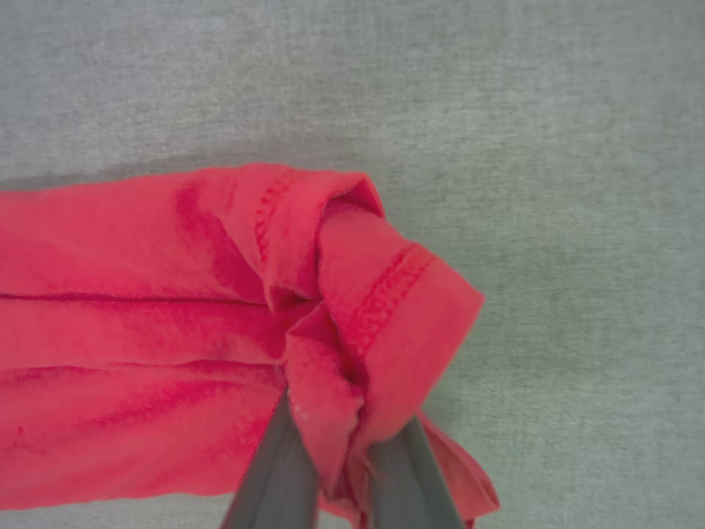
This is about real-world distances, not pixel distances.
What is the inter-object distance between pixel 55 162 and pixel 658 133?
0.679 feet

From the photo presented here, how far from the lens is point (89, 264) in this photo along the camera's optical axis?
0.379 feet

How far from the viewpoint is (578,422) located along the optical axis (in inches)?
4.96

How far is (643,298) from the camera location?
12.1 centimetres

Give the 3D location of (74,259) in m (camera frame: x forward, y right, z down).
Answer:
(0.115, -0.093, -0.002)

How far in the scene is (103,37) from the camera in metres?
0.121

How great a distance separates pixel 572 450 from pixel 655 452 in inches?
1.15

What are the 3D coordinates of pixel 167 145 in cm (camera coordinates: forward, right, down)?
(12.2, -6.4, -4.1)

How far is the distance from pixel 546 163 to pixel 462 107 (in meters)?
0.033

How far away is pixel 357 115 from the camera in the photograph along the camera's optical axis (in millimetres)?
120

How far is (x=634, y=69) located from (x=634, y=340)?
8.9 cm

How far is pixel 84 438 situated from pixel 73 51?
0.463 ft

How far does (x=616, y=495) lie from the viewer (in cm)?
12.9

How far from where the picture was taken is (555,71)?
0.117m

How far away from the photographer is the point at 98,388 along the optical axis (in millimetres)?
126

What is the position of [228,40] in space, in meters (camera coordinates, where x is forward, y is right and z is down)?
(0.119, -0.042, -0.076)

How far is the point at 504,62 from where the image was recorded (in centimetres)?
11.8

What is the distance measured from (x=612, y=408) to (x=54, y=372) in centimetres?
19.9
